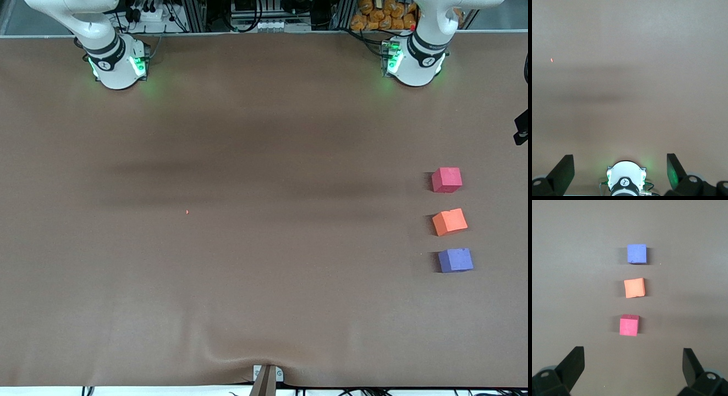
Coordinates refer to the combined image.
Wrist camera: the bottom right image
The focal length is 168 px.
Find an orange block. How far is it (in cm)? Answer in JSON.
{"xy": [634, 288], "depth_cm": 55.8}
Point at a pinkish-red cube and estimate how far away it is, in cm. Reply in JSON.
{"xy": [628, 325], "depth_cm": 57.8}
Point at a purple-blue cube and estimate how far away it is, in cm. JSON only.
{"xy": [637, 254], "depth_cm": 54.6}
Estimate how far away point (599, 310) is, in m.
0.631
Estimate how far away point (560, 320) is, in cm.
64.1
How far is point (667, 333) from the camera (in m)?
0.633
